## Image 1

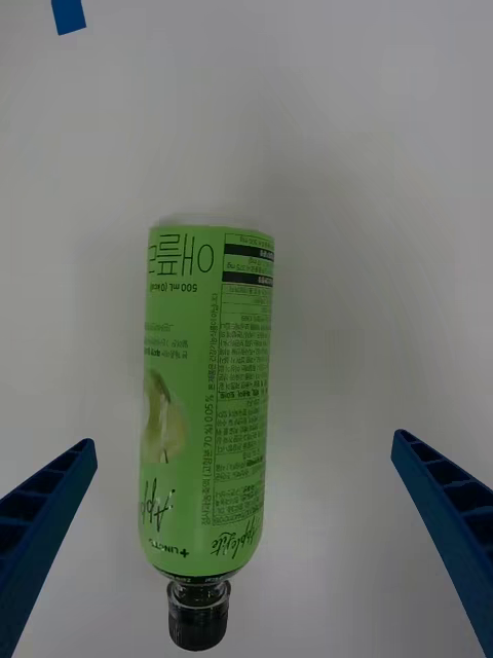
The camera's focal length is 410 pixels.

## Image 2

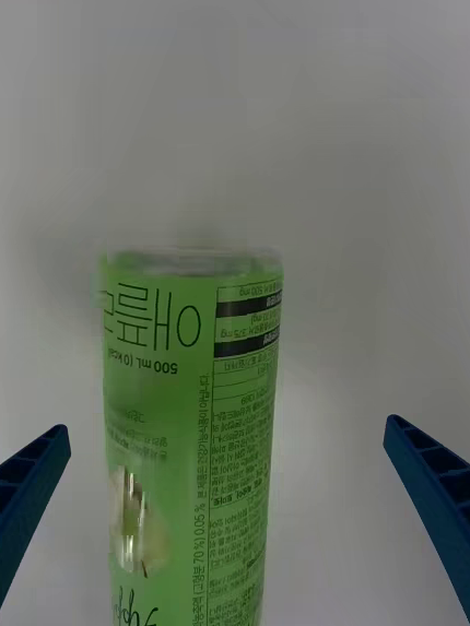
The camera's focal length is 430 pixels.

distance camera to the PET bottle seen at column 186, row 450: 133 millimeters
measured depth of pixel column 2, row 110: 173 millimeters
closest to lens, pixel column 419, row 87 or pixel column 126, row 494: Pixel column 126, row 494
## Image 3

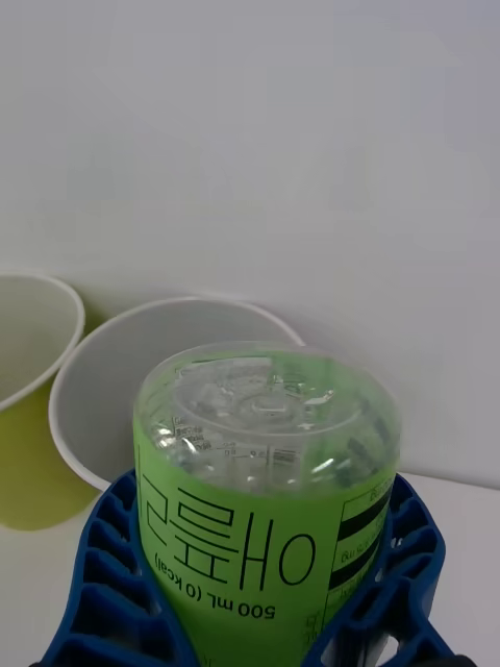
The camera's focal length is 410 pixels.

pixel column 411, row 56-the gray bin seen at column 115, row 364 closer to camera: Pixel column 411, row 56
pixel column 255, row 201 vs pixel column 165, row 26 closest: Pixel column 165, row 26
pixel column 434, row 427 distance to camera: 446 millimeters
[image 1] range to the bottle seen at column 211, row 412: 175 millimeters
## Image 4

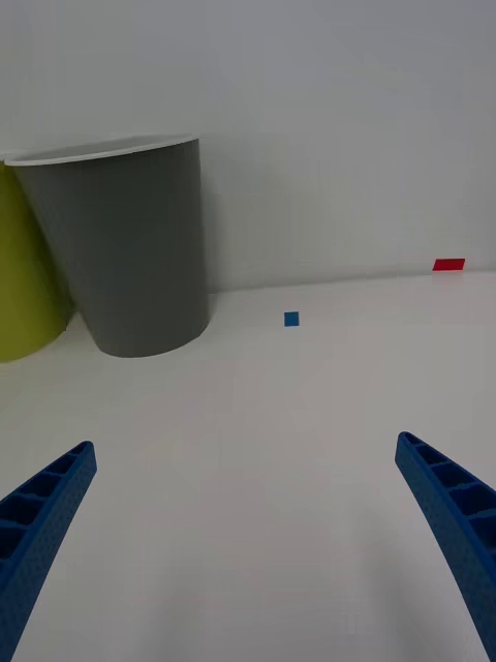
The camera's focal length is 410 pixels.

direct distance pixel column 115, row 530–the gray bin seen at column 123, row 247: 262 millimeters
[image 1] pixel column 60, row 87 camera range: 249 millimeters
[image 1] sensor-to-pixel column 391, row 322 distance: 228 millimeters
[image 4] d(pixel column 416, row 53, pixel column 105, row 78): 374 millimeters
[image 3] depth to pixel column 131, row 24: 271 millimeters
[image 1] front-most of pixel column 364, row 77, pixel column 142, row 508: Pixel column 142, row 508
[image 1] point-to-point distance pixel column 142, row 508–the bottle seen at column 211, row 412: 59 millimeters
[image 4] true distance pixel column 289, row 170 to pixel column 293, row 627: 497 millimeters
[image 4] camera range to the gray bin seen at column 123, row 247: 414 millimeters
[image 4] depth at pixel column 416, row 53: 467 millimeters
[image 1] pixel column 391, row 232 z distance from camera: 229 millimeters
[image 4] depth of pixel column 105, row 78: 498 millimeters
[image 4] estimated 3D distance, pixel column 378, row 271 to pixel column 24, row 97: 537 millimeters
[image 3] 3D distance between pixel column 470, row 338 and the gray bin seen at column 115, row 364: 326 millimeters
